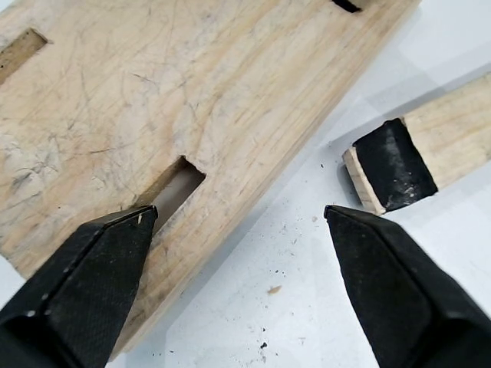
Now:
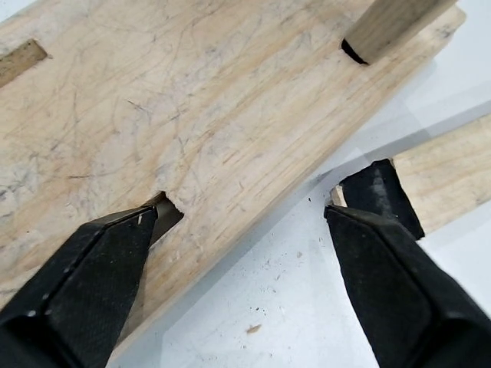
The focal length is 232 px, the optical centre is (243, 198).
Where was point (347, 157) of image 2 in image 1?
[357, 124]
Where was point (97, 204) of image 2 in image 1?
[121, 174]
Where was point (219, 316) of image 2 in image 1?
[240, 279]
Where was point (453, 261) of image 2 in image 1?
[465, 219]
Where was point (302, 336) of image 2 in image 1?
[321, 295]
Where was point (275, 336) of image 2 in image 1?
[294, 295]
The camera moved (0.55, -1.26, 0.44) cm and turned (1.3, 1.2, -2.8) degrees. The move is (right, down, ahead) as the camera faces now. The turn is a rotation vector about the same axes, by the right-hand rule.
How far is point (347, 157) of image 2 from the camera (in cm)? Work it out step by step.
In image 1: (357, 124)
Lens distortion: small
With the camera's turn undone = (357, 124) rotated by (-1.3, -1.2, 2.8) degrees = (354, 136)
Shift in y = 136 - 157 = -21 px
Pixels from centre = 136 - 198 = -62 px
Depth = (focal length * move down - pixels from centre * move ahead) / shift = (232 * (-1.26) - (-62) * 0.44) / (-21) = (-292.32 - (-27.28)) / (-21) = -265.04 / (-21) = 12.6 cm
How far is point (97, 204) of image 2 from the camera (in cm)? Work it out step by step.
In image 1: (121, 174)
Lens distortion: small
With the camera's turn undone = (121, 174) rotated by (-1.3, -1.2, 2.8) degrees = (116, 173)
Shift in y = 173 - 204 = -31 px
Pixels from centre = 173 - 198 = -25 px
Depth = (focal length * move down - pixels from centre * move ahead) / shift = (232 * (-1.26) - (-25) * 0.44) / (-31) = (-292.32 - (-11)) / (-31) = -281.32 / (-31) = 9.1 cm
